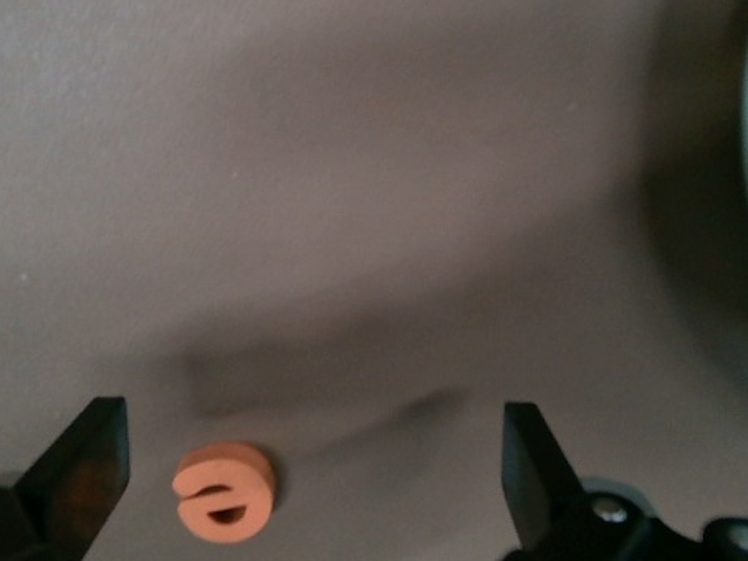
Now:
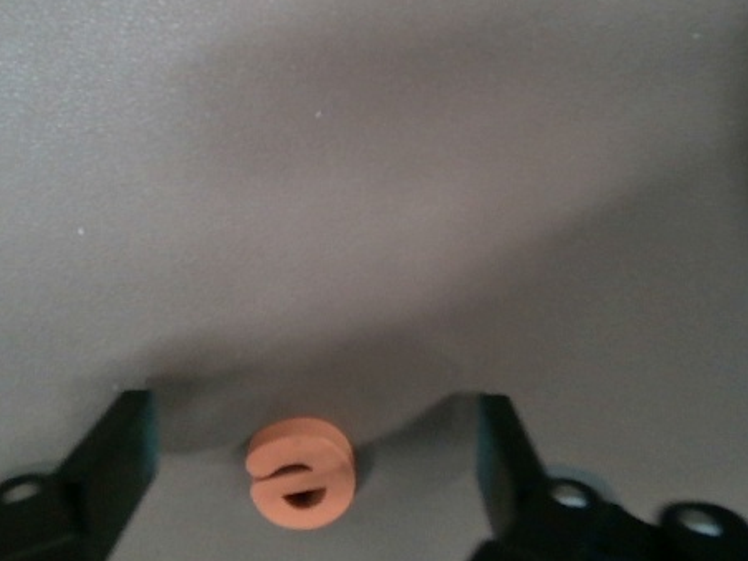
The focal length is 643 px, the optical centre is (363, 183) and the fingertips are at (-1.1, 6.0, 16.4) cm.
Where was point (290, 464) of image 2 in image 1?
[213, 484]
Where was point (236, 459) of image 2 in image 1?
[166, 479]
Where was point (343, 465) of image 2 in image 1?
[261, 486]
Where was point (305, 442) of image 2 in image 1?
[226, 465]
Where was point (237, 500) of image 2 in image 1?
[166, 517]
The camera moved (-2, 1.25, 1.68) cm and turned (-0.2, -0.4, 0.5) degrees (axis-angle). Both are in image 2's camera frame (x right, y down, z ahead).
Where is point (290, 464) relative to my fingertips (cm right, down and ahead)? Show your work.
In image 1: (213, 484)
Lens distortion: small
Corrected for the turn = (213, 484) rotated by (0.2, 0.4, -0.5) degrees = (221, 482)
Shift in x = 221 − 290 = -69 px
Pixels from centre = 221 − 363 = -142 px
Depth = (focal length × move right − pixels from centre × move ahead) / shift = (643 × (-2) − (-142) × 1.68) / (-69) = (-1286 − (-238.56)) / (-69) = -1047.44 / (-69) = 15.2 cm
Right of the camera = (x − centre x) × depth / focal length = (290 − 363) × 15.2 / 643 = -1.7 cm
Down from the camera = (y − centre y) × depth / focal length = (464 − 183) × 15.2 / 643 = 6.6 cm
Offset = (right, down, depth) − fingertips = (-1.7, 6.6, 15.2) − (-1.1, 6.0, 16.4) = (-0.6, 0.6, -1.2) cm
Would closing now pinch that exact spot? yes
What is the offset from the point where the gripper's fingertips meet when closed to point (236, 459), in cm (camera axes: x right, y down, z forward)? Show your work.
In image 1: (166, 479)
Lens distortion: small
Corrected for the turn = (166, 479) rotated by (0.2, 0.4, -0.5) degrees = (174, 477)
Shift in x = 174 − 236 = -62 px
Pixels from centre = 174 − 363 = -189 px
Depth = (focal length × move right − pixels from centre × move ahead) / shift = (643 × (-2) − (-189) × 1.68) / (-62) = (-1286 − (-317.52)) / (-62) = -968.48 / (-62) = 15.6 cm
Right of the camera = (x − centre x) × depth / focal length = (236 − 363) × 15.6 / 643 = -3.1 cm
Down from the camera = (y − centre y) × depth / focal length = (459 − 183) × 15.6 / 643 = 6.7 cm
Offset = (right, down, depth) − fingertips = (-3.1, 6.7, 15.6) − (-1.1, 6.0, 16.4) = (-2.0, 0.7, -0.8) cm
Would closing now pinch that exact spot? maybe
